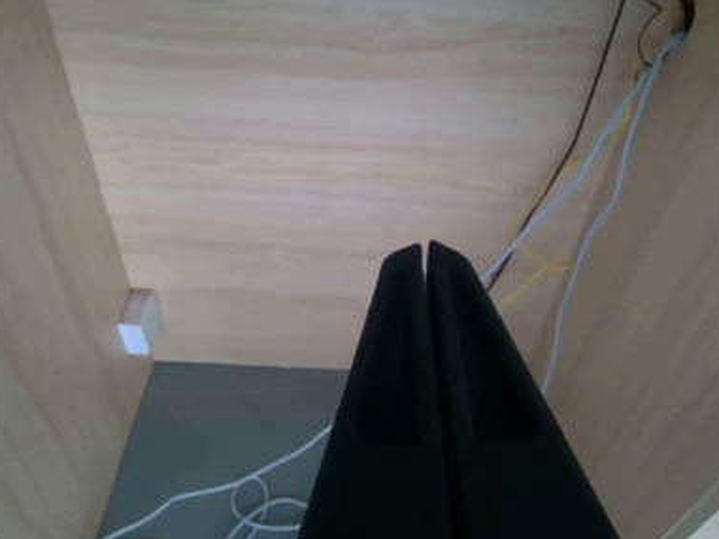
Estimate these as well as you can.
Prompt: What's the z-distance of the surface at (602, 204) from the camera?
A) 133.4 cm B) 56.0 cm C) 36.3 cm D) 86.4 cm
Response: D

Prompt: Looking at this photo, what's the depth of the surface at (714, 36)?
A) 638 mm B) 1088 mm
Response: A

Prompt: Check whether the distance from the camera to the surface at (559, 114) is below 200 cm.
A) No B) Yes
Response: B

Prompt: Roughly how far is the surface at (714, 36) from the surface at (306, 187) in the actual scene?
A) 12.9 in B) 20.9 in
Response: B

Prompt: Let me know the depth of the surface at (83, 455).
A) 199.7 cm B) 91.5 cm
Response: B

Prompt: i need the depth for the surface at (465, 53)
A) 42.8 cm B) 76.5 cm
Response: B

